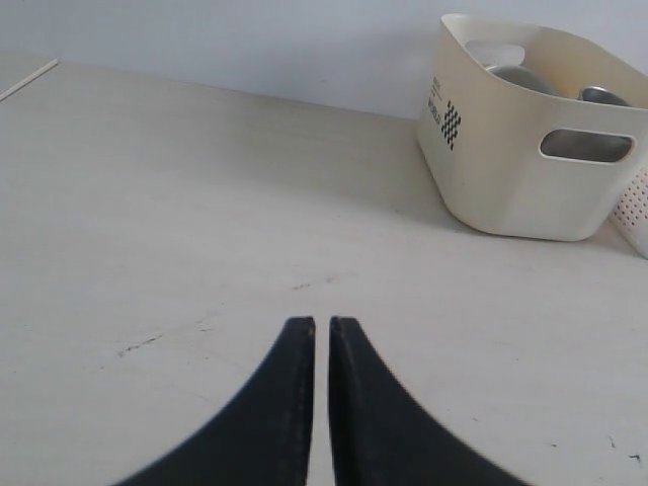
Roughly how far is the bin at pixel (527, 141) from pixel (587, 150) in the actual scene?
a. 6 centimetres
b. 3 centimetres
a

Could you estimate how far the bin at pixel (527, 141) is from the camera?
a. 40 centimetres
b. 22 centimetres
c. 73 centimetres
a

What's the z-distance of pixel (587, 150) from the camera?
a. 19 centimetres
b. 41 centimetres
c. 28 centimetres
b

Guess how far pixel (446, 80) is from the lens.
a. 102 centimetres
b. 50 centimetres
b

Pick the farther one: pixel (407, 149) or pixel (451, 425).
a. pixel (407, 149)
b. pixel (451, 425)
a

